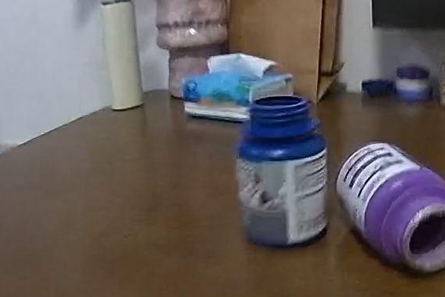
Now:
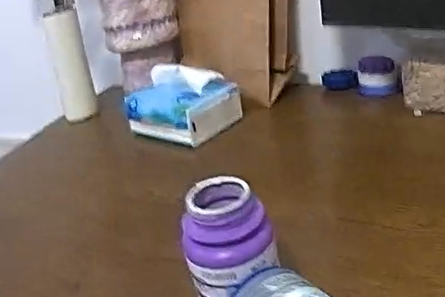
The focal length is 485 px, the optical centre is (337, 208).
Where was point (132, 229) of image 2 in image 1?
[204, 171]
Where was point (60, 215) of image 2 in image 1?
[123, 164]
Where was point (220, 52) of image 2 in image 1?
[270, 53]
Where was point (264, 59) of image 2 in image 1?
[314, 60]
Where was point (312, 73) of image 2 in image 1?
[352, 82]
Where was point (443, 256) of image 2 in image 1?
out of view
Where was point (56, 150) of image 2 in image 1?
[106, 127]
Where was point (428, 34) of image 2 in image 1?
out of view
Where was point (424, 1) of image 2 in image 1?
out of view
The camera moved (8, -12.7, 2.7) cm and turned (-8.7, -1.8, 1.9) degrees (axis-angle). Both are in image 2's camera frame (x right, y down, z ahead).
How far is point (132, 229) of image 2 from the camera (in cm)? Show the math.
Match in image 1: (204, 171)
Lens distortion: too large to triangulate
Depth by eye ≈ 45.0 cm
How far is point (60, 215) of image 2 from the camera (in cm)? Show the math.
Match in image 1: (123, 164)
Lens distortion: too large to triangulate
Depth by eye ≈ 47.8 cm
